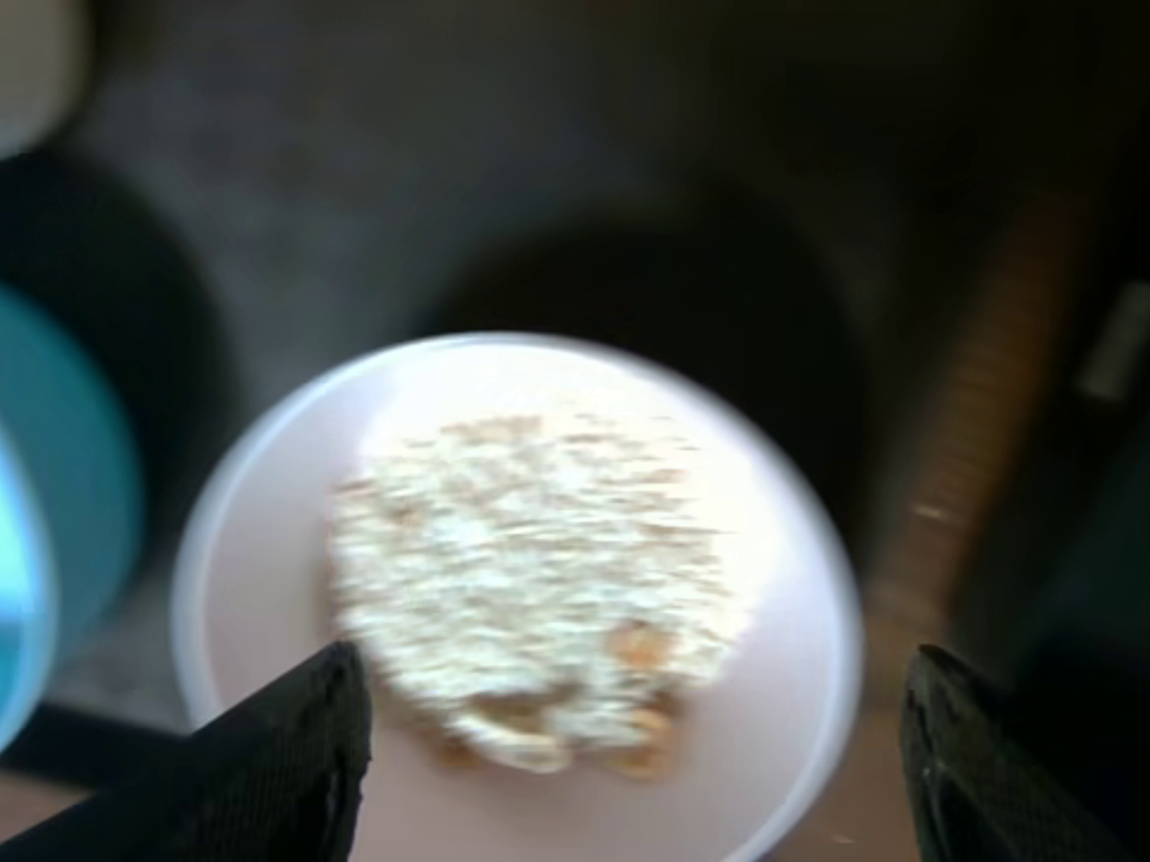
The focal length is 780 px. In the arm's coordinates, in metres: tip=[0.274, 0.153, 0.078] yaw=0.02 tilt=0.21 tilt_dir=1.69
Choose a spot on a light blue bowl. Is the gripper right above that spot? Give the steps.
Light blue bowl: pixel (1, 458)
Where the gripper would land: (634, 508)
Gap right in the picture ≈ -0.108 m
Gap up in the picture ≈ 0.019 m
Picture right, in the arm's axes = (cos(yaw), sin(yaw)) = (cos(0.02), sin(0.02)) = (1.000, 0.020)
Picture up, in the arm's axes = (-sin(yaw), cos(yaw)) = (-0.020, 1.000)
Move = gap right * picture right + gap up * picture up = -0.108 * (1.000, 0.020) + 0.019 * (-0.020, 1.000) = (-0.108, 0.017) m
Target = tip + move = (0.274, 0.153) + (-0.108, 0.017) = (0.166, 0.170) m
Length of the move = sqrt((-0.108)^2 + 0.017^2) = 0.109 m
Lined up (within 0.02 m)? 0.109 >= 0.02, so no
